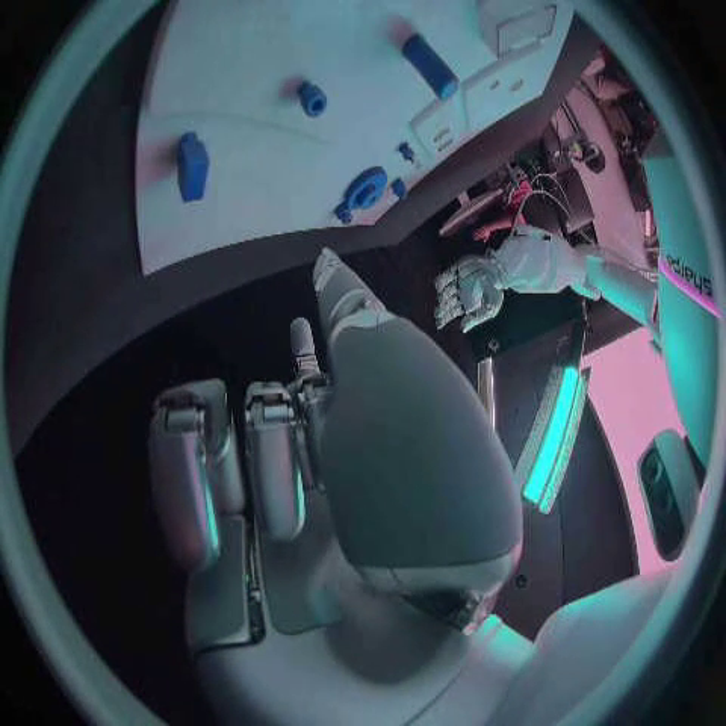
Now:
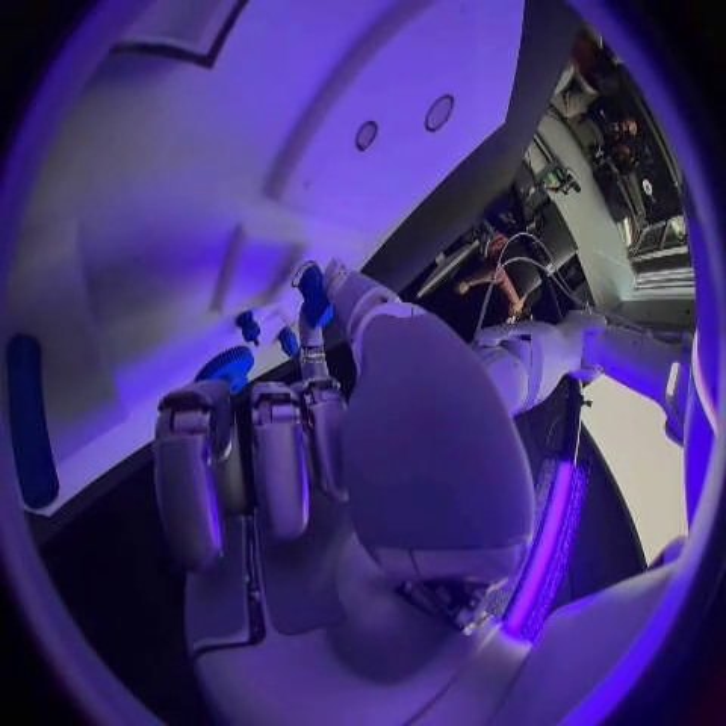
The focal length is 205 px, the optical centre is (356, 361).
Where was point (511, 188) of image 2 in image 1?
[539, 142]
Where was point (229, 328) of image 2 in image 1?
[395, 148]
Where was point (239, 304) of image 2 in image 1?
[417, 132]
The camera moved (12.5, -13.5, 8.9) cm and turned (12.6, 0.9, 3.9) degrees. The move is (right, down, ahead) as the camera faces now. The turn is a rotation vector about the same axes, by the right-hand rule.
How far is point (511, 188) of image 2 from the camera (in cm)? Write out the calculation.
Same point in image 1: (539, 142)
Lens distortion: too large to triangulate
Depth by eye ~ 32.6 cm
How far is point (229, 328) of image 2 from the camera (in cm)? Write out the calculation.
Same point in image 1: (395, 148)
Lens distortion: too large to triangulate
Depth by eye ~ 13.5 cm
